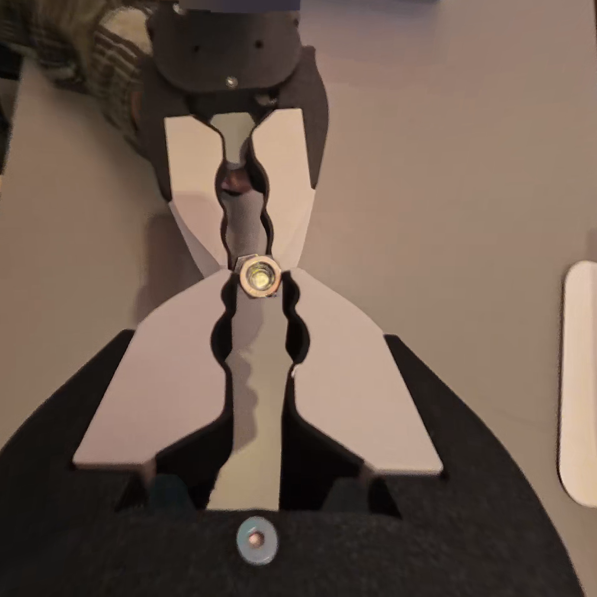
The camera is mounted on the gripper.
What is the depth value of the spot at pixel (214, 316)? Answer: Depth: 98 millimeters.
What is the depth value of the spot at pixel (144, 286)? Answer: Depth: 276 millimeters.
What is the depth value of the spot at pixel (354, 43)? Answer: Depth: 357 millimeters.
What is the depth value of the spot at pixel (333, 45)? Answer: Depth: 351 millimeters.
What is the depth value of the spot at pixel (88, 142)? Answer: Depth: 278 millimeters.
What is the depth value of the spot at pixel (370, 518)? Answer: Depth: 54 millimeters.
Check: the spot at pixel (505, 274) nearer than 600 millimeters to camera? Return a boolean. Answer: True
